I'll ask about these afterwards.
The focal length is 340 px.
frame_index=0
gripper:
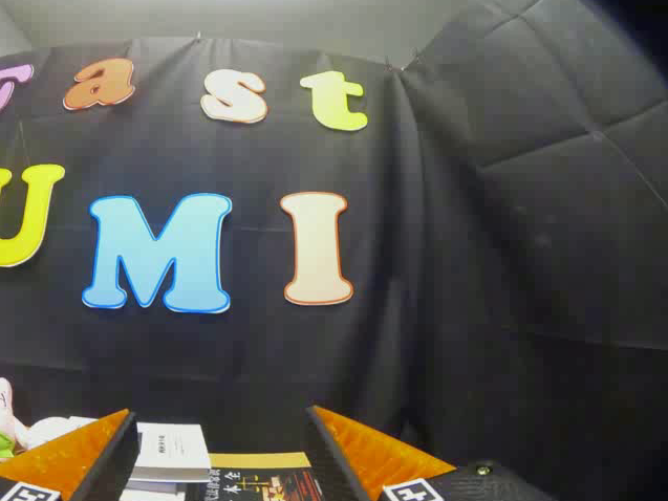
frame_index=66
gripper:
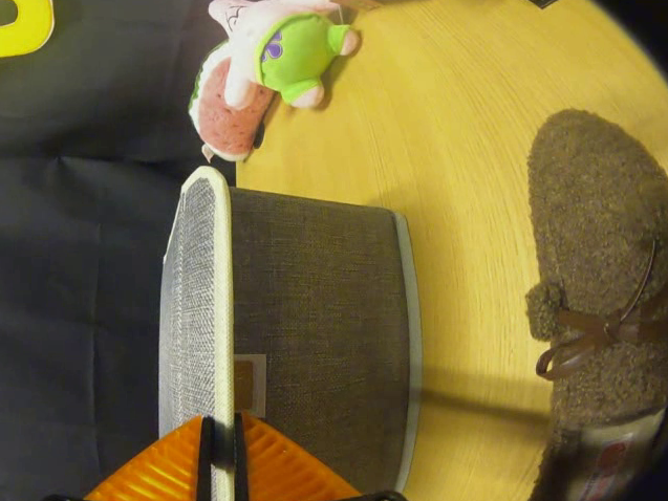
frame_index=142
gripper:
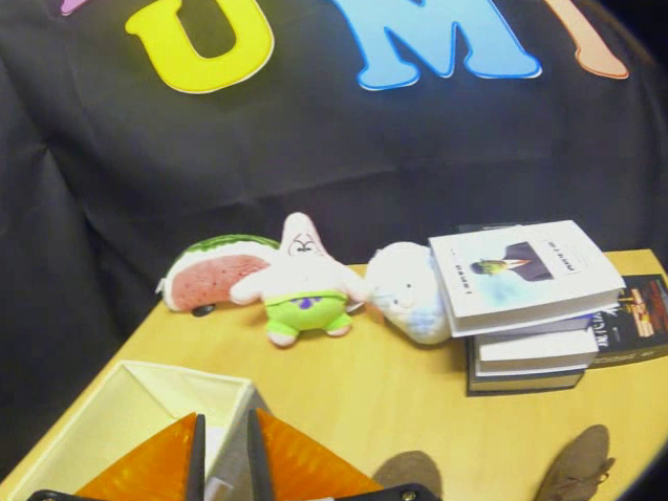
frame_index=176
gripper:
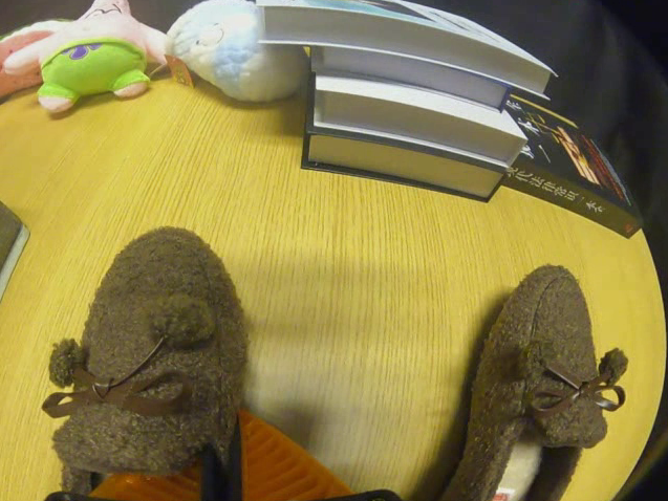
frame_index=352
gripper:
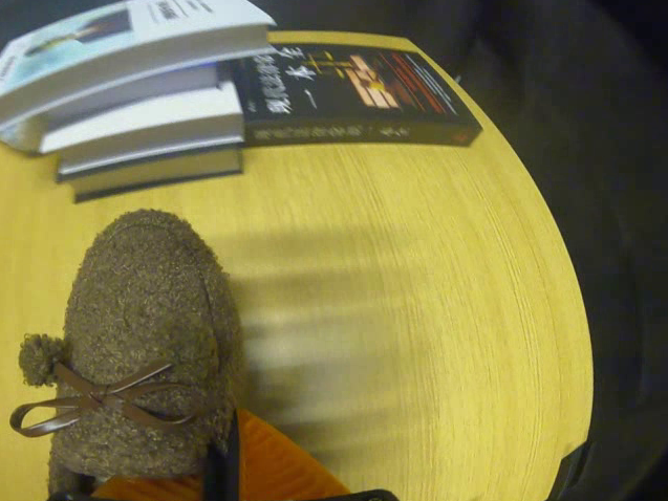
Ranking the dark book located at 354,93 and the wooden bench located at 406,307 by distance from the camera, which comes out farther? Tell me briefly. The dark book is the farther one.
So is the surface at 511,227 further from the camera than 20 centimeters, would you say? Yes.
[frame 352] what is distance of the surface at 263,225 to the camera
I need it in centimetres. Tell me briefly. Depth: 28.2 centimeters.
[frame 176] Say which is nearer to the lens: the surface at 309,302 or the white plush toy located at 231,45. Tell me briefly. The surface at 309,302 is closest.
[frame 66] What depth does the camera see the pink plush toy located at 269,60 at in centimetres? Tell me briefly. It's roughly 32.1 centimeters from the lens.
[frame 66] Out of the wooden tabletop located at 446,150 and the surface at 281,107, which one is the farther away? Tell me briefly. The surface at 281,107, by depth.
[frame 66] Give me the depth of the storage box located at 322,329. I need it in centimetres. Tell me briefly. Around 19.4 centimeters.
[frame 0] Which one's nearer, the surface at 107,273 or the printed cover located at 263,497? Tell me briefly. Pretty sure it's the printed cover located at 263,497.
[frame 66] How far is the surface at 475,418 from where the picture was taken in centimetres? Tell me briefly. 19.1 centimeters.
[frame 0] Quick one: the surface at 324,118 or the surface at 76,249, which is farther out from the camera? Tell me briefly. It's the surface at 324,118.
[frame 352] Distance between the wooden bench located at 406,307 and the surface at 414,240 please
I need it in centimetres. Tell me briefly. Best guess: 6.9 centimeters.
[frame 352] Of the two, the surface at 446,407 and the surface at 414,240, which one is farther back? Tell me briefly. The surface at 414,240 is further away.
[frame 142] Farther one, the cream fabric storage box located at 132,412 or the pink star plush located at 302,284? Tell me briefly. Looks like the pink star plush.
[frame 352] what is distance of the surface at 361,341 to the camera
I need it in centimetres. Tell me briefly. It's about 25.5 centimeters away.
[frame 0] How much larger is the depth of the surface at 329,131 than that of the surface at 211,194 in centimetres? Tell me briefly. by 17.5 centimeters
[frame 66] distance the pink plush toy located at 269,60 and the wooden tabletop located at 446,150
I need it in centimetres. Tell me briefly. About 22.3 centimeters.
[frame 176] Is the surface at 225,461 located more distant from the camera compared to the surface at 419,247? No.
